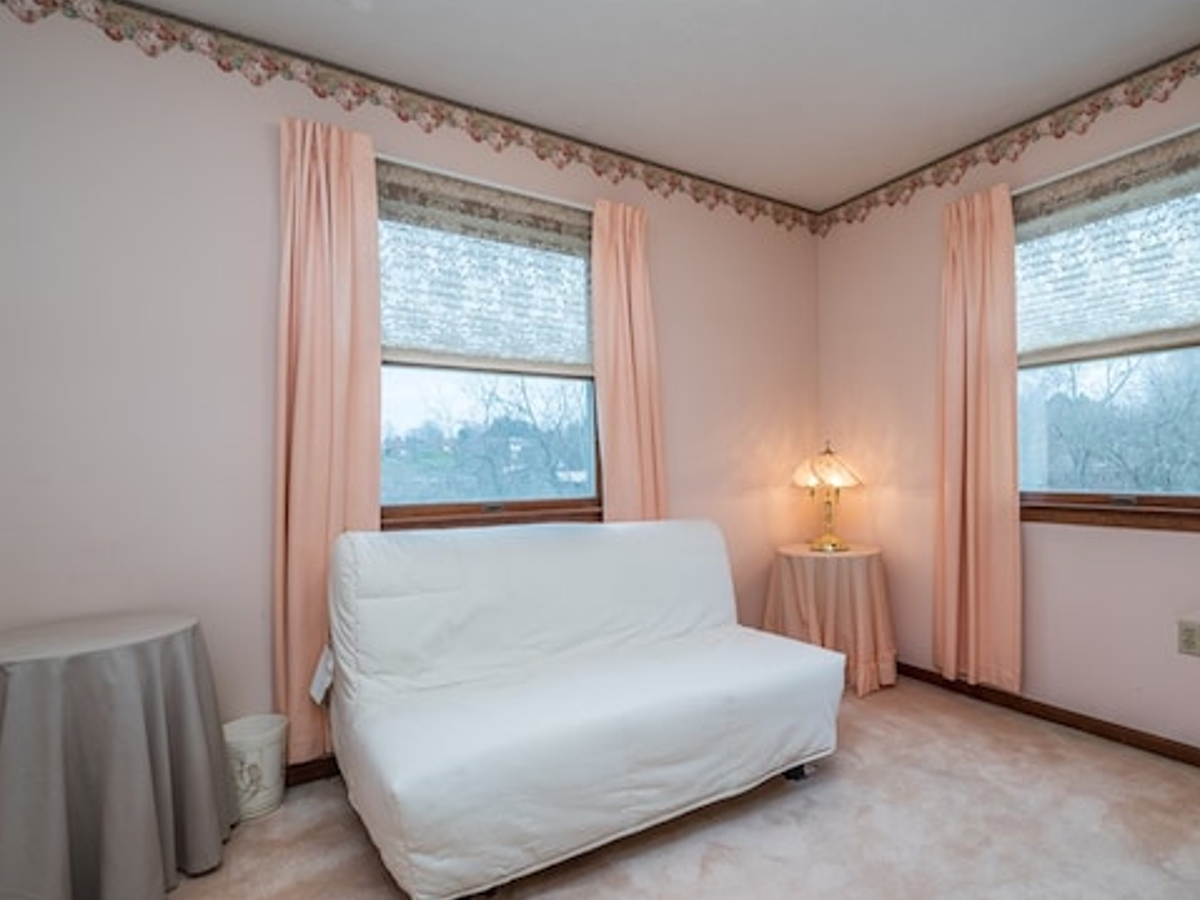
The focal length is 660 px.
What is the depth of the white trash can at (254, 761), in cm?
209.0
